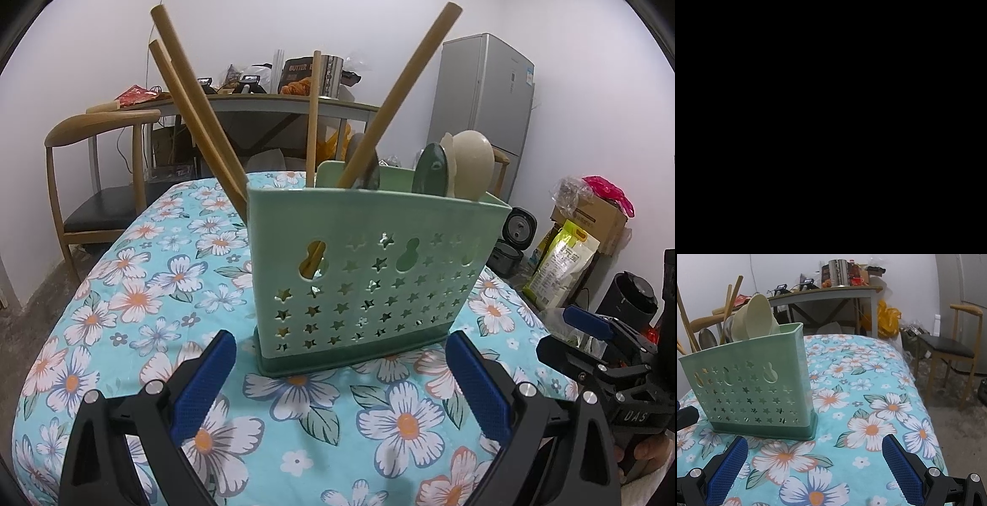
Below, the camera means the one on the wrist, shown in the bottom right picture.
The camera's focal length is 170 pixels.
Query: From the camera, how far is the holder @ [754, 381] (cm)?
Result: approx. 17.0cm
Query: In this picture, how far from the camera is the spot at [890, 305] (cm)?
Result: approx. 182.2cm
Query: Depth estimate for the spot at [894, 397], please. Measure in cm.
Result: approx. 26.5cm
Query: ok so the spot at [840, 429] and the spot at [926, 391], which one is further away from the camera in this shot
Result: the spot at [926, 391]
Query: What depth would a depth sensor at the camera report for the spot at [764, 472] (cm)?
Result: approx. 15.5cm
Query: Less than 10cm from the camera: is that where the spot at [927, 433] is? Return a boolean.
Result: false
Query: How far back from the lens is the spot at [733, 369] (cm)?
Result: approx. 16.4cm
